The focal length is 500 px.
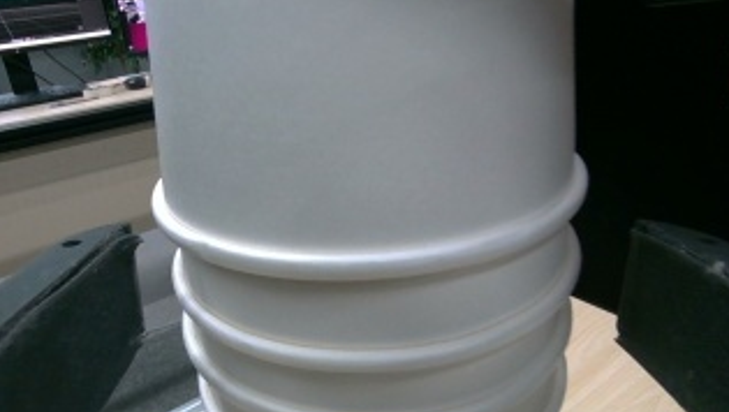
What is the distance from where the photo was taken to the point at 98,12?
162.9 centimetres

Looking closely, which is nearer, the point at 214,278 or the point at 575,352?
the point at 214,278

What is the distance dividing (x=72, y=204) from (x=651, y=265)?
148.9 centimetres

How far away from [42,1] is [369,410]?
1.93m

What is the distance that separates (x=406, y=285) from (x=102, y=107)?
114.1 centimetres

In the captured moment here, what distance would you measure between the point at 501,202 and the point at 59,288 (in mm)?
61

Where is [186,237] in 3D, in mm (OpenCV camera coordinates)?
(-25, 4, 69)

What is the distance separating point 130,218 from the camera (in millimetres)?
1421

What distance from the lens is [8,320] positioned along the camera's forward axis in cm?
5.8

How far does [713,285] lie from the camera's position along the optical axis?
76 millimetres

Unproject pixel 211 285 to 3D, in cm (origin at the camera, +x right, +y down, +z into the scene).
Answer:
(-2.2, 1.1, 7.1)

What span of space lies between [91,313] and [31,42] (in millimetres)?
1881

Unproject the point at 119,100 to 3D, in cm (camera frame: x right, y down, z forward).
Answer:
(-56.7, -24.4, 113.0)

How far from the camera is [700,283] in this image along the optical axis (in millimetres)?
79

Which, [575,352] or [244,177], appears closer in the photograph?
[244,177]

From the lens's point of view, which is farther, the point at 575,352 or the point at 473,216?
the point at 575,352

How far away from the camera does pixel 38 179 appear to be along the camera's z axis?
49.25 inches

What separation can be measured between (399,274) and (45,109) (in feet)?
5.12

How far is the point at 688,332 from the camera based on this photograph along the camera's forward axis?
8.1 cm

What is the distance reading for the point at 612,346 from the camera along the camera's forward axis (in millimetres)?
468

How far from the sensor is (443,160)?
62 millimetres
